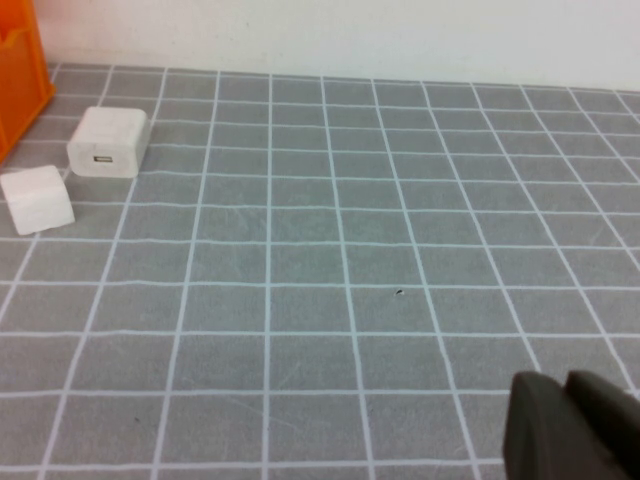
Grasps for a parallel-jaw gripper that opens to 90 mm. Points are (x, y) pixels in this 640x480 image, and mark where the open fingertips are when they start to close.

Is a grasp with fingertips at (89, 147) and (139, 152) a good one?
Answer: No

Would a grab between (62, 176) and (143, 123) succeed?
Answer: Yes

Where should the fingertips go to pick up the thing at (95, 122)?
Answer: [[48, 161], [165, 159]]

